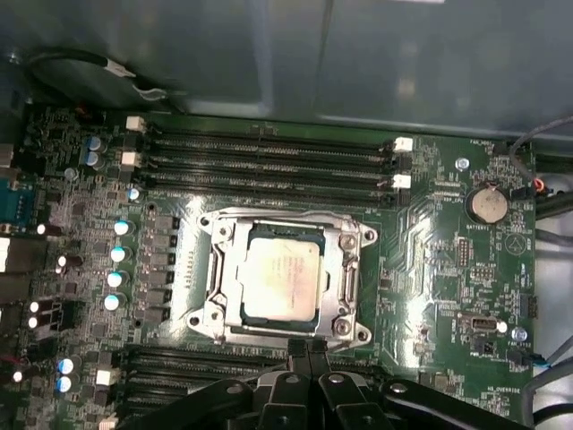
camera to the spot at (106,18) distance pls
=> About 5.3 in from the camera.
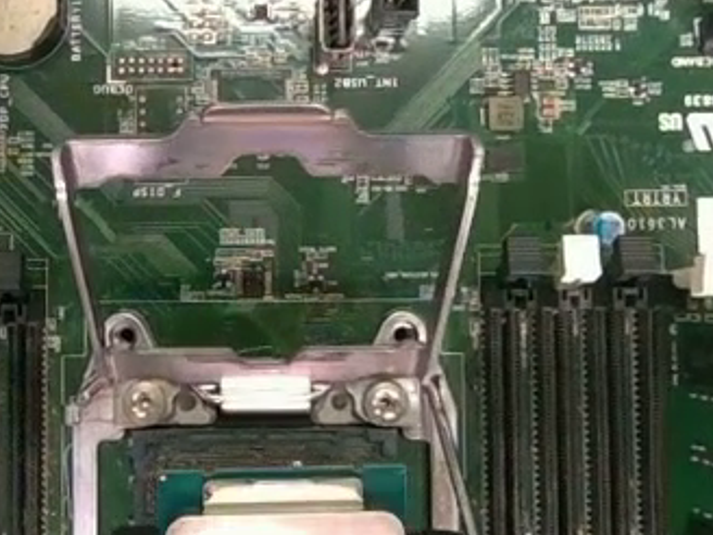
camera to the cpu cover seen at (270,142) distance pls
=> About 6.8 in from the camera.
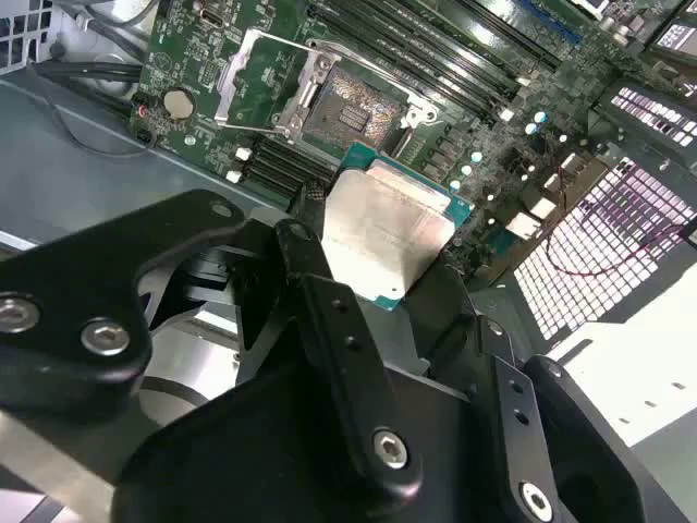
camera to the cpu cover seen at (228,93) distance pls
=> About 10.1 in from the camera.
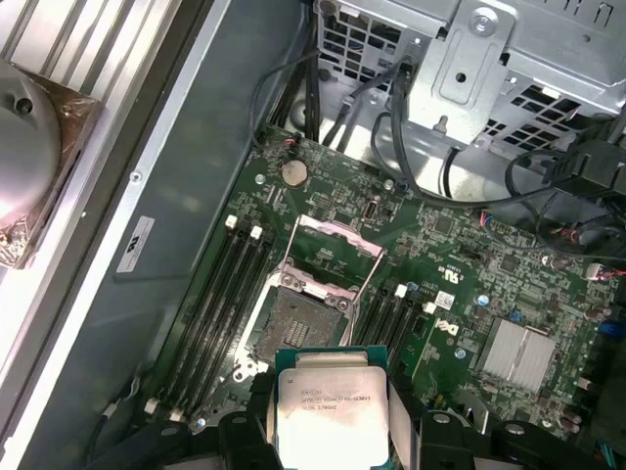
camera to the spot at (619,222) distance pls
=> About 11.0 in from the camera.
